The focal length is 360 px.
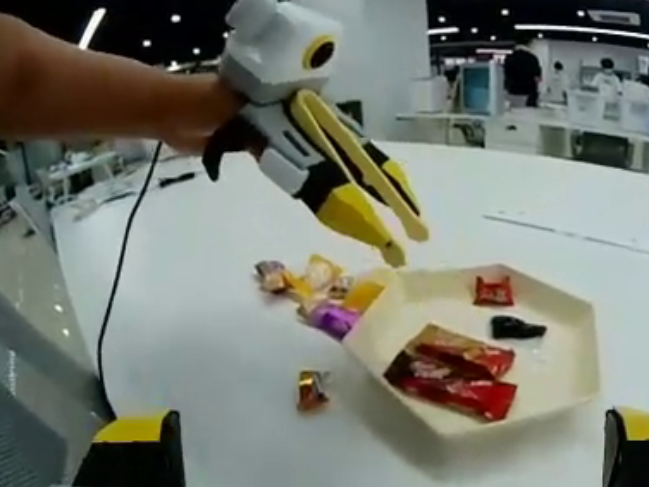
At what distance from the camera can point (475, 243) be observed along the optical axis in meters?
0.477

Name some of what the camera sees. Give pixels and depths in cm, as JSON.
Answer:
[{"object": "small red packet", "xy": [493, 289], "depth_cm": 33.3}]

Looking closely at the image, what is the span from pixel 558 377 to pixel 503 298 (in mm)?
112

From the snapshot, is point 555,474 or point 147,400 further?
point 147,400

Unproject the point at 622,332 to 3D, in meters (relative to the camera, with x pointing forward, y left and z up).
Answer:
(0.253, -0.279, -0.086)

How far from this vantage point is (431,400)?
0.238 meters

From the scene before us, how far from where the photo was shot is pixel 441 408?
0.758 ft

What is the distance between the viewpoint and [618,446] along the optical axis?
0.060 m

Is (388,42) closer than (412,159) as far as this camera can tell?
No

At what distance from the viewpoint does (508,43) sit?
15.996ft

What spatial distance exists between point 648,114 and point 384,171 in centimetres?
245.1

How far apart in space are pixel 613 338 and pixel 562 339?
59mm

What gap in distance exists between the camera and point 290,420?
250mm

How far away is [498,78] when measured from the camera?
2.158 m

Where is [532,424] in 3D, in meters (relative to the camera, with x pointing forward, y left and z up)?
(0.200, -0.140, -0.128)

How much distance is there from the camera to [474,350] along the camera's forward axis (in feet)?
0.851

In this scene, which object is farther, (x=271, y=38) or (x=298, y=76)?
(x=298, y=76)

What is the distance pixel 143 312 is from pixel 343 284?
263 millimetres
